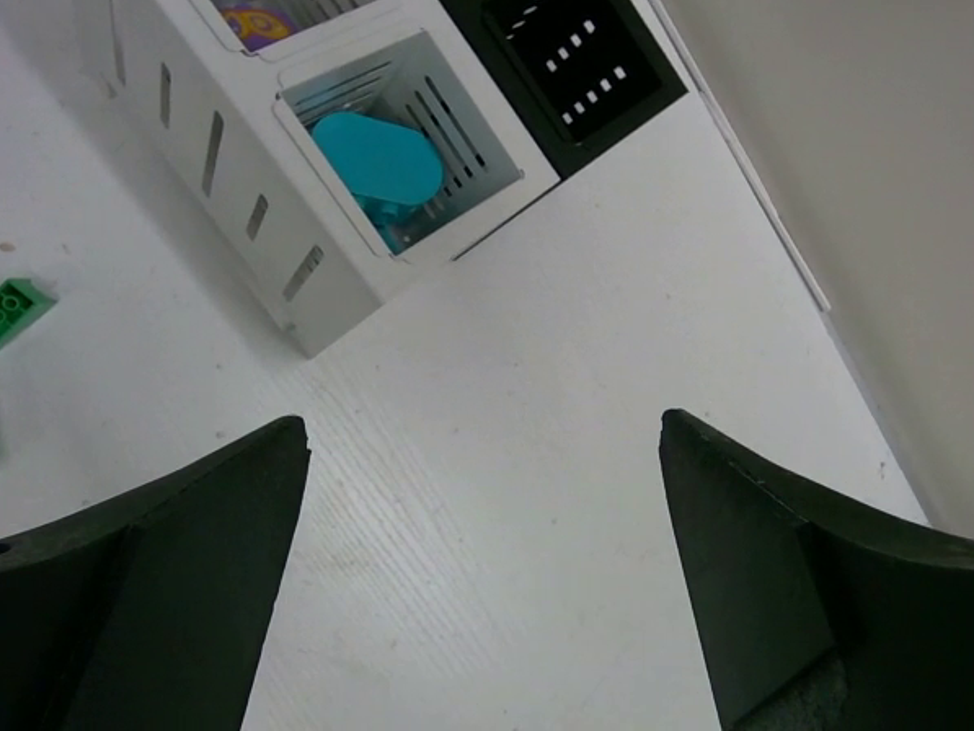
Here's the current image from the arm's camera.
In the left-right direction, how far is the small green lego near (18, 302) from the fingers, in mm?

left: 210 millimeters

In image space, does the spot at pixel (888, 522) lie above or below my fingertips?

below

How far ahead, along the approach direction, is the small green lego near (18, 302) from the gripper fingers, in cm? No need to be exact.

roughly 12 centimeters

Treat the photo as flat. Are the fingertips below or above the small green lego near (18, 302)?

below

